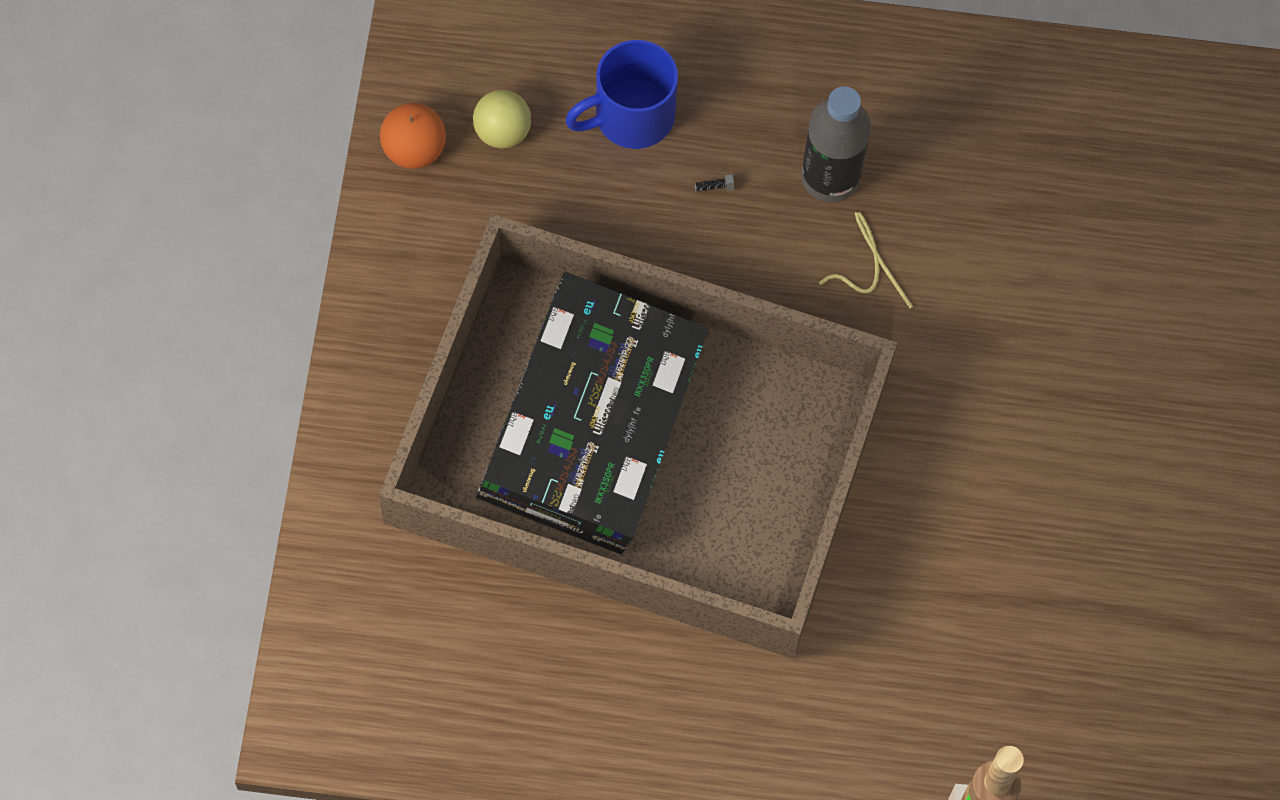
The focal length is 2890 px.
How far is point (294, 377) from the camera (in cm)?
361.7
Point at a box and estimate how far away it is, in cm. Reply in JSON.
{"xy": [593, 413], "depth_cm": 265.1}
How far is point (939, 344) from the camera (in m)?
2.763
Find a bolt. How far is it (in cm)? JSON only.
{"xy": [716, 184], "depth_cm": 281.1}
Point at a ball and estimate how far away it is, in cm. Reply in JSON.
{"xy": [502, 119], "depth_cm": 278.5}
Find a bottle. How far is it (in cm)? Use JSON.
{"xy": [836, 146], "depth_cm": 271.5}
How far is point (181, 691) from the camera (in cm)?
345.9
